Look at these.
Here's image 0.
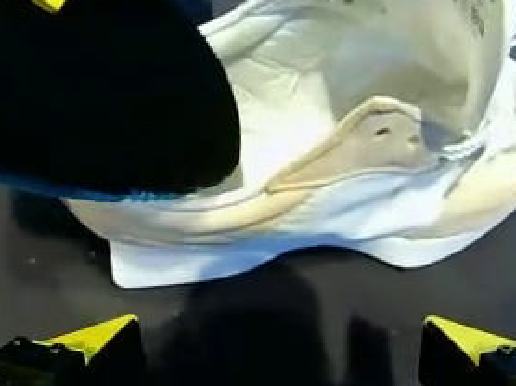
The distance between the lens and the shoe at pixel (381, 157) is 12.4 cm.
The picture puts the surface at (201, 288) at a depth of 19.9 cm.
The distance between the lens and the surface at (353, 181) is 12.8 cm.
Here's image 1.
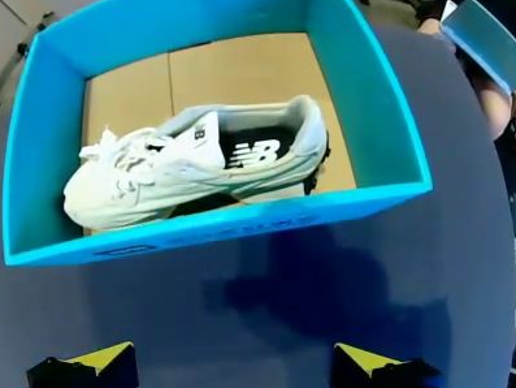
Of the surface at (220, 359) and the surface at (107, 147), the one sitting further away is the surface at (220, 359).
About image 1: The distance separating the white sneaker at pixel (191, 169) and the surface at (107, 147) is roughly 9.7 cm.
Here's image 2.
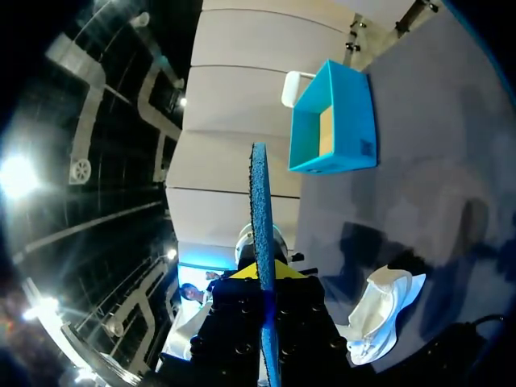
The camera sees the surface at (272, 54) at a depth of 137.9 cm.
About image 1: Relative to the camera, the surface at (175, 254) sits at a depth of 30.4 cm.
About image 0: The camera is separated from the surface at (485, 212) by 17.2 cm.
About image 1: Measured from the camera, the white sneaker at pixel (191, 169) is 20.7 cm away.
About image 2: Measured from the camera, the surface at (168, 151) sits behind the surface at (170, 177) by 352.7 cm.
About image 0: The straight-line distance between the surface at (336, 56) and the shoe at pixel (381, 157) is 7.0 cm.
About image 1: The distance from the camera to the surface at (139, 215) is 24.8 cm.
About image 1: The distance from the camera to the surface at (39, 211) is 22.6 cm.
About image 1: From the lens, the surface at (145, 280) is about 29.6 cm away.
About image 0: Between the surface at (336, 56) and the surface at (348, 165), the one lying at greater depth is the surface at (336, 56).
